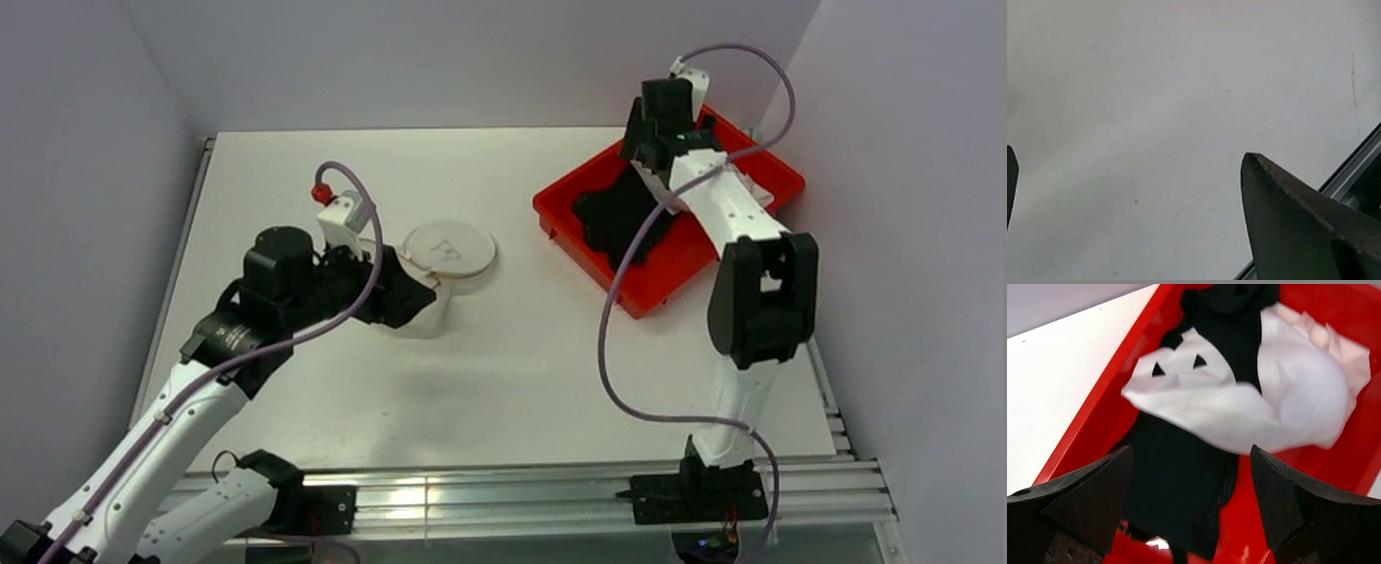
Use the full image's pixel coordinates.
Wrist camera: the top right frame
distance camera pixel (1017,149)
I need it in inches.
14.2 inches
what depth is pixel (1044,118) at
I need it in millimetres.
375 millimetres
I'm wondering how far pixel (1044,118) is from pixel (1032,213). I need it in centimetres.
7.4 centimetres
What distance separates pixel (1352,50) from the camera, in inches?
22.9 inches
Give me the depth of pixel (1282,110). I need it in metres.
0.507 metres
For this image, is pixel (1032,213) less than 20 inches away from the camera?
yes
